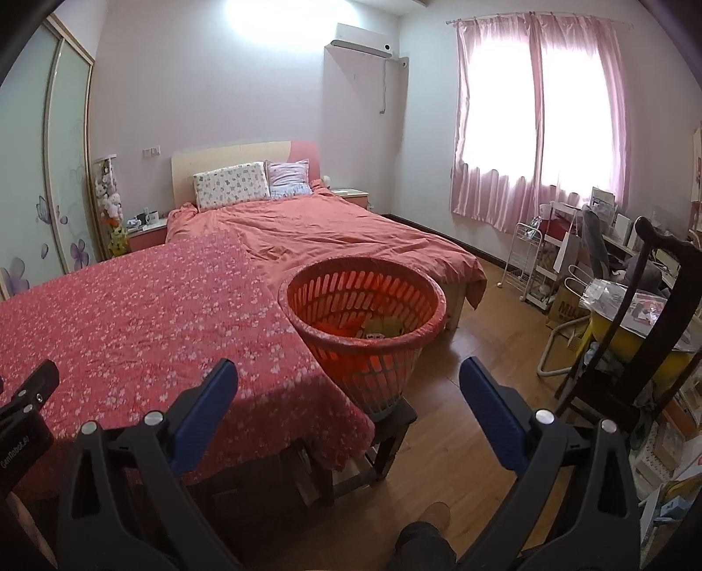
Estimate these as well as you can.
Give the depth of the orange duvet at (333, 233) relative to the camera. Estimated at 1.491 m.
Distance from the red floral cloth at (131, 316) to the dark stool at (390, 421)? roughly 0.531 m
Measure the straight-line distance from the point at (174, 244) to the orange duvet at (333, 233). About 0.984 m.
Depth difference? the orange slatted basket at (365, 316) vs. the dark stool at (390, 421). Roughly 0.093 m.
